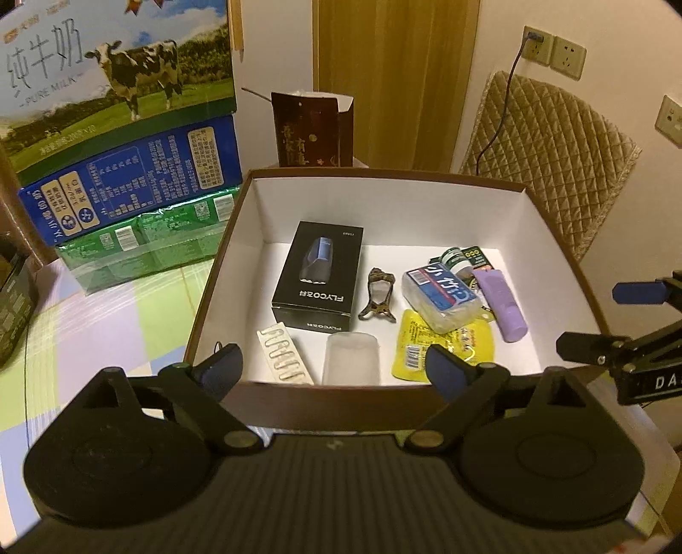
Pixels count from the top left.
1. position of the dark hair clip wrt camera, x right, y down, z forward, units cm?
(4.8, 1.3, 33.5)
